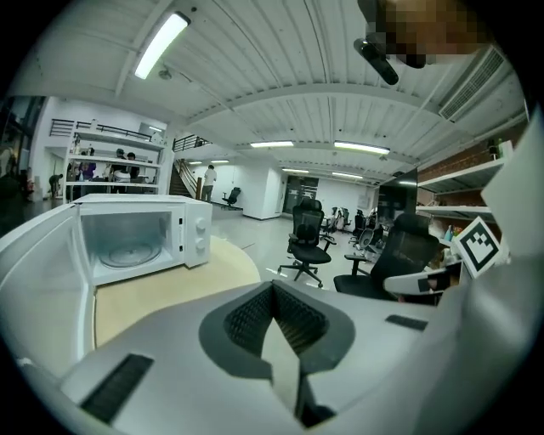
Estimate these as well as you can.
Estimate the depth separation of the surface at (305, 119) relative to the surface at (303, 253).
0.79 meters
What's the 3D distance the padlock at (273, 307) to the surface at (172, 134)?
I can't see the padlock here.
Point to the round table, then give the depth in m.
(169, 292), 0.28 meters
